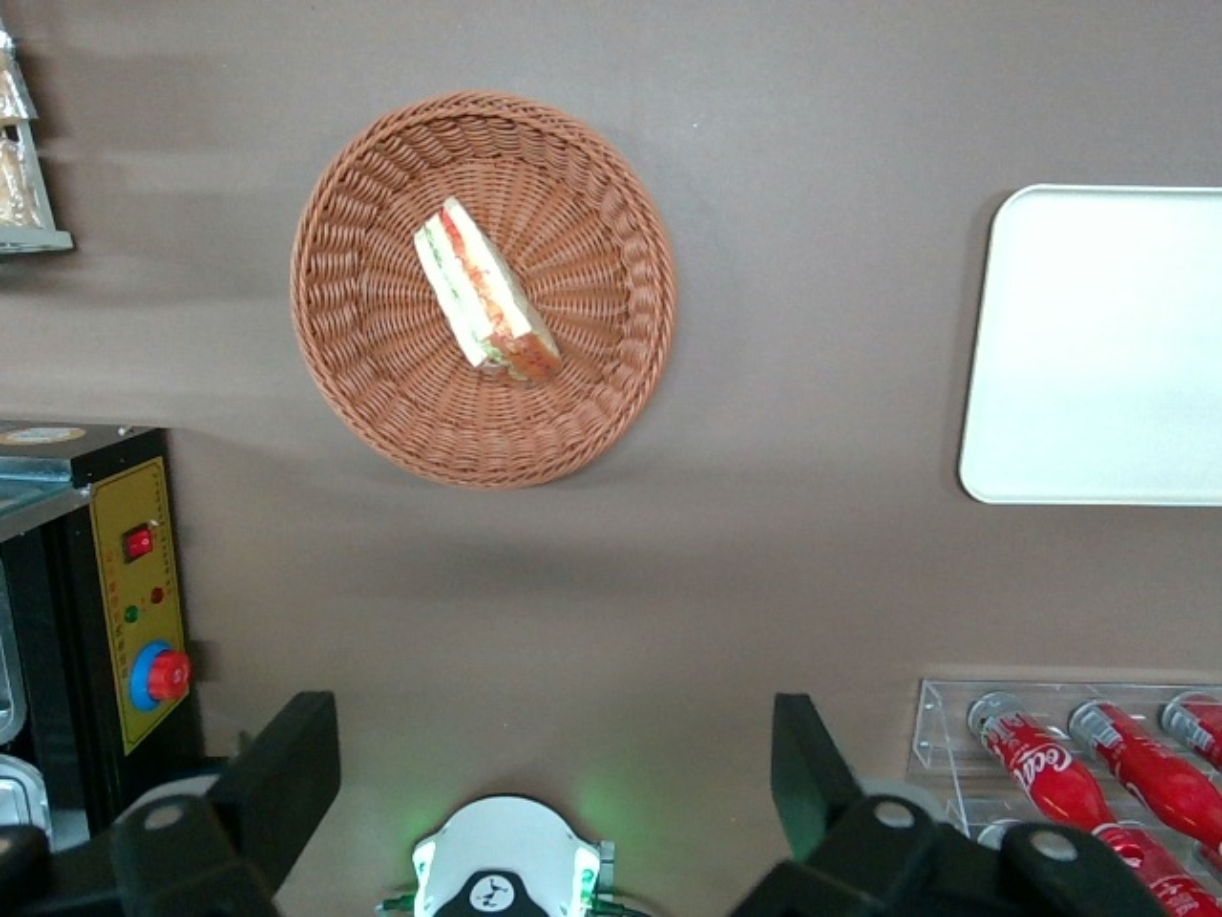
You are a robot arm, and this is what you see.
**Question:** Between the wicker basket located at (562,205) and the sandwich, which is wider in real life?
**Answer:** the wicker basket

**Question:** Considering the location of the wicker basket located at (562,205), what displacement along the camera's left/right, up/down and forward/back would the sandwich located at (499,329) need to reach it? Report lengths in centimeters.
**Answer:** 3.6 cm right, 11.3 cm up, 8.2 cm forward

